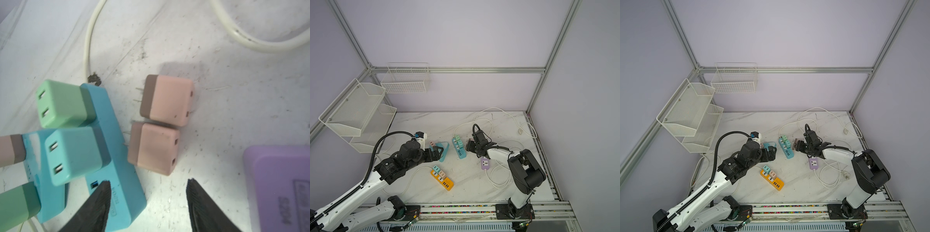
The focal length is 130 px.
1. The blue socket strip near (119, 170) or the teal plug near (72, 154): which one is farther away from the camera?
The blue socket strip.
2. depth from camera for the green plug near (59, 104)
Around 4.5 in.
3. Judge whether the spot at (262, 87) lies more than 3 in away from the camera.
Yes.
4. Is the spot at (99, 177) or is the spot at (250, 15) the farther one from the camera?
The spot at (99, 177).
